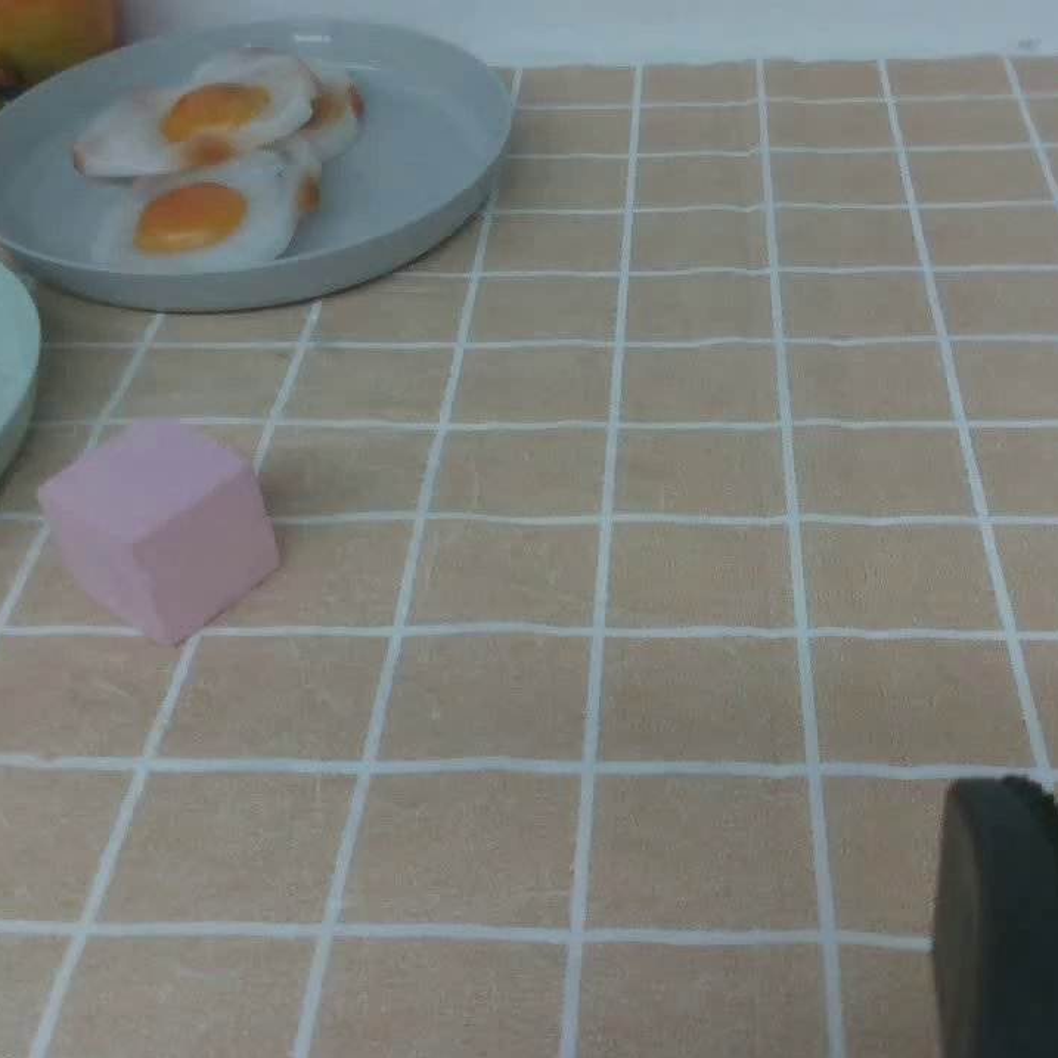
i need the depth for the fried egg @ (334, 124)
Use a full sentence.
From where the picture was taken, the fried egg @ (334, 124) is about 19.4 inches away.
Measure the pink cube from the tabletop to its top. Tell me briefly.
The pink cube rises 1.4 inches from the tabletop.
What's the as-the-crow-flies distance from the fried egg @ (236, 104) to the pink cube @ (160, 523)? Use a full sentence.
The segment joining the fried egg @ (236, 104) and the pink cube @ (160, 523) has a length of 9.3 inches.
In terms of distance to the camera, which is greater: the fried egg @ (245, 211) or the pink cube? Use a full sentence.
From the camera's viewpoint, the farther of the fried egg @ (245, 211) and the pink cube is the fried egg.
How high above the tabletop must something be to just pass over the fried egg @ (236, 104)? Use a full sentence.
Measured up from the tabletop, the highest point of the fried egg @ (236, 104) is at 1.0 inches.
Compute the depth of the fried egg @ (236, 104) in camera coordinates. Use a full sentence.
Measured from the camera, the fried egg @ (236, 104) is 18.7 inches away.
